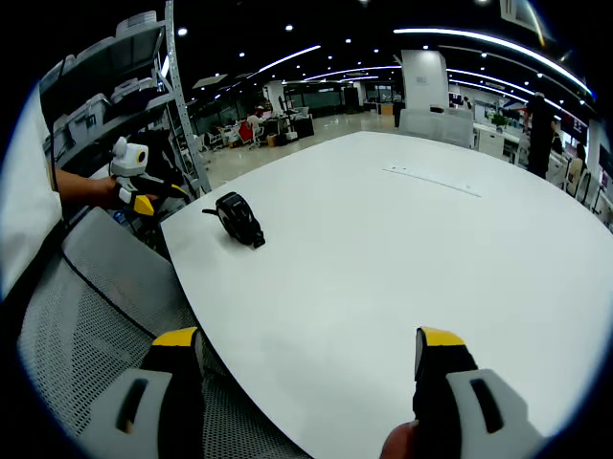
whats closer to the camera the spot at pixel x=214, y=153 or the tape measure at x=238, y=216
[1] the spot at pixel x=214, y=153
[2] the tape measure at x=238, y=216
2

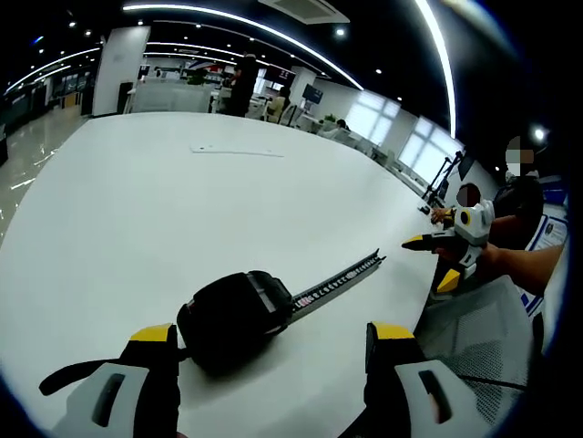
whats closer to the camera the case at x=239, y=317 or the blade at x=335, y=283
[1] the case
[2] the blade
1

